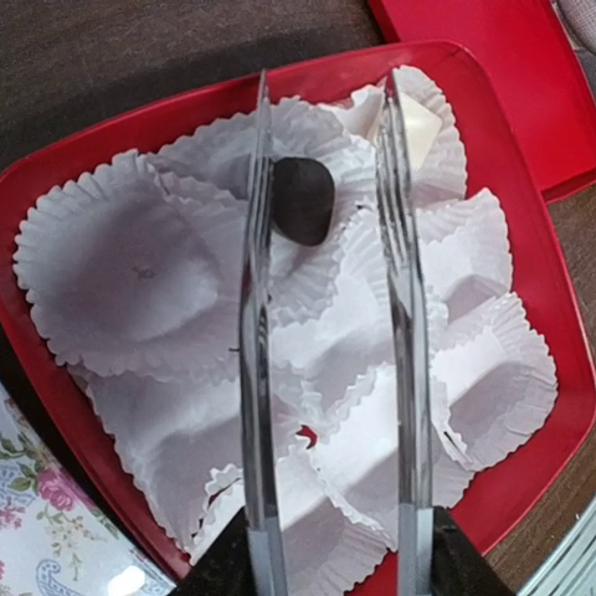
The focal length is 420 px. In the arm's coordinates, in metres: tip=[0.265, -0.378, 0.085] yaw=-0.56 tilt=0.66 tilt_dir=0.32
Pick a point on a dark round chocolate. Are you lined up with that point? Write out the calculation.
Dark round chocolate: pixel (303, 185)
Going straight down, the gripper lands at: (341, 527)
Offset right in the image ≈ 0.009 m (measured in the arm's xy plane; from this camera angle, the point appears left of the landing spot)
Offset up in the image ≈ 0.102 m
Image right, in the arm's axes = (cos(yaw), sin(yaw)) = (cos(-0.56), sin(-0.56)) = (0.847, -0.531)
Image up, in the arm's axes = (-sin(yaw), cos(yaw)) = (0.531, 0.847)
Move = offset right · image right + offset up · image up = 0.009 · (0.847, -0.531) + 0.102 · (0.531, 0.847) = (0.062, 0.082) m
Target = tip + move = (0.265, -0.378) + (0.062, 0.082) = (0.327, -0.296) m
Distance to move = √(0.062² + 0.082²) = 0.103 m
Lined up (within 0.02 m)? 0.103 ≥ 0.02, so no
